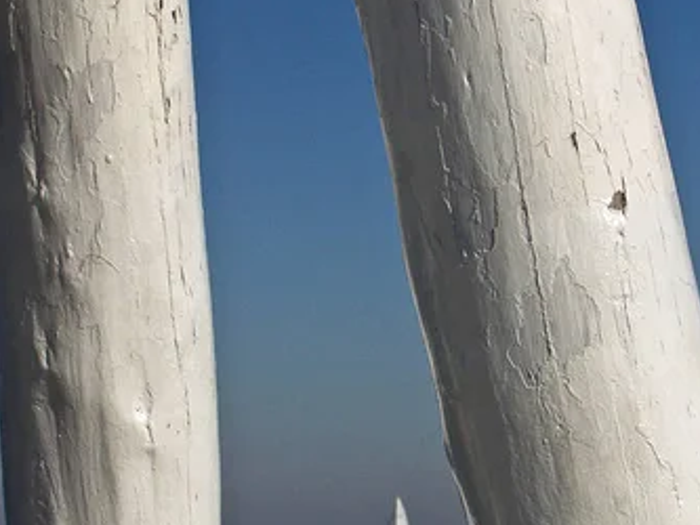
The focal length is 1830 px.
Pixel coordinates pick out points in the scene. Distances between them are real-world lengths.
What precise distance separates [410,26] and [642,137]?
1.52 ft

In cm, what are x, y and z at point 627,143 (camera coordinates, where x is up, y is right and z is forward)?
(21, 49, 328)

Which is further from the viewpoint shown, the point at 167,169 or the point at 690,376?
the point at 167,169

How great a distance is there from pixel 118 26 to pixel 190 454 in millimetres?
1069

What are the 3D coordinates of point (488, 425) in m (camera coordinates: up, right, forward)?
(-0.29, 0.25, 3.31)

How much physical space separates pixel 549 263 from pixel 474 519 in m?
0.51

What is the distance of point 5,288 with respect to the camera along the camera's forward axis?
4518 mm

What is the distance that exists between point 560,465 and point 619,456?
0.11 metres

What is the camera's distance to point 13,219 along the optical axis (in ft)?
14.7

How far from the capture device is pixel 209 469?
464 cm

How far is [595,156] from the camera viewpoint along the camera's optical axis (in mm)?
3250

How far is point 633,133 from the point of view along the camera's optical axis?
3296mm

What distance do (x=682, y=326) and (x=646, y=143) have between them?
0.33 metres

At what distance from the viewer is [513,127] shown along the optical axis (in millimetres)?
3252

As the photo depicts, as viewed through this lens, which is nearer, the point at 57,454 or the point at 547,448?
the point at 547,448

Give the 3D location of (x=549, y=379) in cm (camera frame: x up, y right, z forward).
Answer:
(-21, 35, 323)

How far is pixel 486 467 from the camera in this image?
3327 millimetres

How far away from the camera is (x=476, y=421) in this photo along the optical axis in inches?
131

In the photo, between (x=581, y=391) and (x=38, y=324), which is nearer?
(x=581, y=391)

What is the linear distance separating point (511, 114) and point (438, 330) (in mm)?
428

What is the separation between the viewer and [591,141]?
3.25 m
